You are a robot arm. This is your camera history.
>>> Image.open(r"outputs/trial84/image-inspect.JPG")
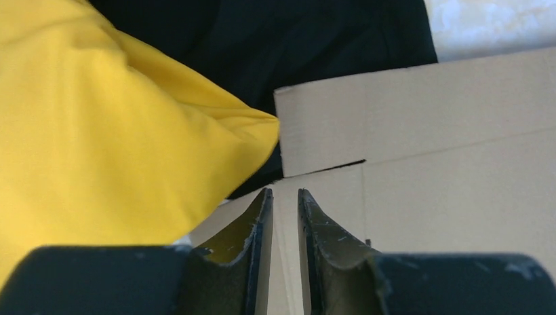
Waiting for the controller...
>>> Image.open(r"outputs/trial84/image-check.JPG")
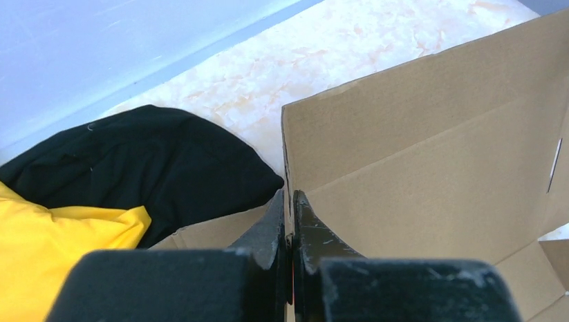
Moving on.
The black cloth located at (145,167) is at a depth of 12.8 inches.
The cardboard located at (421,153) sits 7.5 inches from the camera.
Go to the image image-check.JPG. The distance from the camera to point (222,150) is 13.5 inches.
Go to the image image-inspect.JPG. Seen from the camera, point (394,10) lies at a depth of 7.2 inches.
